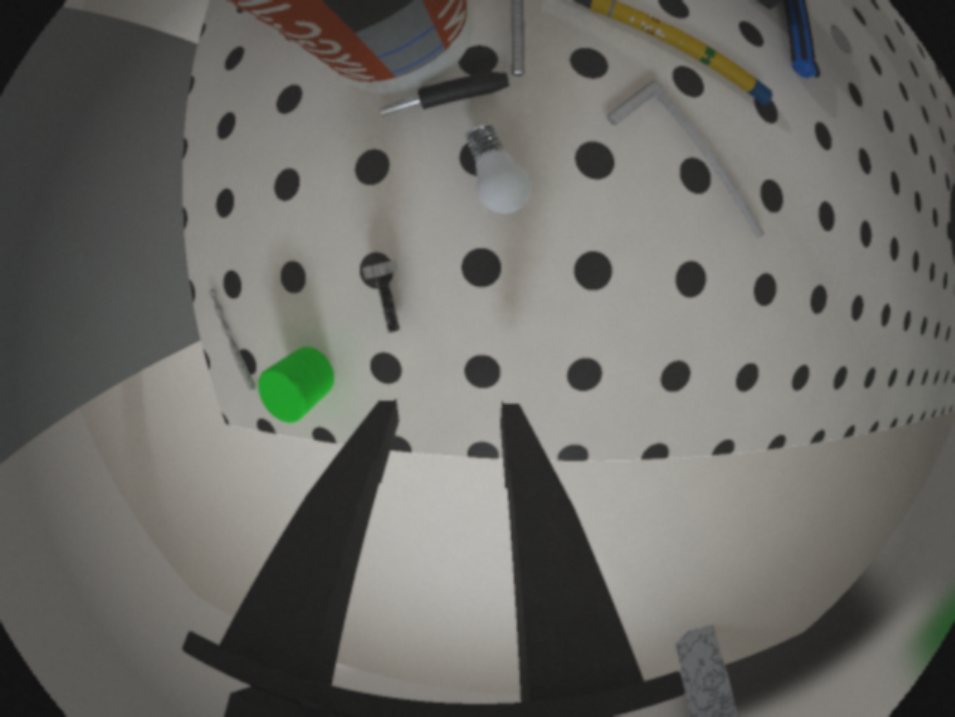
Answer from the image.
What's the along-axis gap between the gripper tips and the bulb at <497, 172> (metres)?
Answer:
0.015
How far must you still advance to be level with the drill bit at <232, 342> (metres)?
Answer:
0.039
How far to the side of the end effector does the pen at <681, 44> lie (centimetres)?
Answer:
right: 9.8
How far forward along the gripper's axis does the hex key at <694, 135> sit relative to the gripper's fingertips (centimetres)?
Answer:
2.4
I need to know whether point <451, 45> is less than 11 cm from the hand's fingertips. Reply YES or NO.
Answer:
NO
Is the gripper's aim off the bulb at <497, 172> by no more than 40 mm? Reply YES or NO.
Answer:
NO
